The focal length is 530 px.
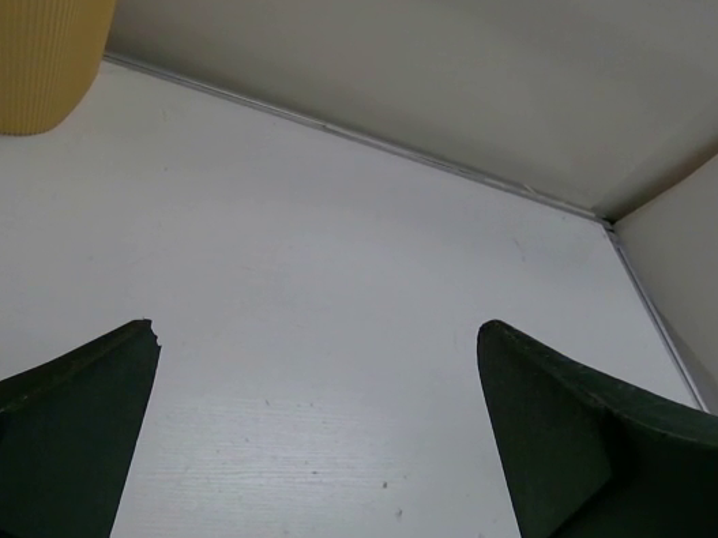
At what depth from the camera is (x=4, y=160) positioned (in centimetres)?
48.5

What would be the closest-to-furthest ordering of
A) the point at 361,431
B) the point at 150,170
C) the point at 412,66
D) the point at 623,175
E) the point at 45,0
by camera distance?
1. the point at 45,0
2. the point at 361,431
3. the point at 150,170
4. the point at 412,66
5. the point at 623,175

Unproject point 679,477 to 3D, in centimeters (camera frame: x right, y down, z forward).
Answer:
(3.8, 2.5, 6.4)

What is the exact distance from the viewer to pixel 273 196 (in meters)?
0.632

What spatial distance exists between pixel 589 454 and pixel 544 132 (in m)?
0.880

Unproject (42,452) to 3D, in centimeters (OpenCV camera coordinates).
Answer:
(-5.6, 3.2, 9.1)

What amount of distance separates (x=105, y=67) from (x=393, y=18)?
364mm

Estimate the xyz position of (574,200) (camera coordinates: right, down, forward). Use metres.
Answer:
(0.410, -0.130, 1.034)

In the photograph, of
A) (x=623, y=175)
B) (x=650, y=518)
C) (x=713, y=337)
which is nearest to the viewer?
(x=650, y=518)

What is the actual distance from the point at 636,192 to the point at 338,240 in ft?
2.281

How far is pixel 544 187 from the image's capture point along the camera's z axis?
0.993 meters

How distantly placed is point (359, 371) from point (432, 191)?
35.6 centimetres

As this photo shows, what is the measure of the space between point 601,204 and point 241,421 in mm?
871

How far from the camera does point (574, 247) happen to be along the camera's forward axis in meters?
0.914

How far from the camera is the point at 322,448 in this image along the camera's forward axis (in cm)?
47.7

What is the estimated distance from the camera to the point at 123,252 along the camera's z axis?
0.491m

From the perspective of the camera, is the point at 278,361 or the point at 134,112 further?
the point at 134,112

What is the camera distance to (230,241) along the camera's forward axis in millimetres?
562

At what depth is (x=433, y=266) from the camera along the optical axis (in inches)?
27.65

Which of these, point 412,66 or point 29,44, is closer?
point 29,44

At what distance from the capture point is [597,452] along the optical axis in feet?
0.272

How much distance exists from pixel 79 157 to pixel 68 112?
5.6 centimetres

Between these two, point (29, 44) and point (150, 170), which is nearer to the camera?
point (29, 44)
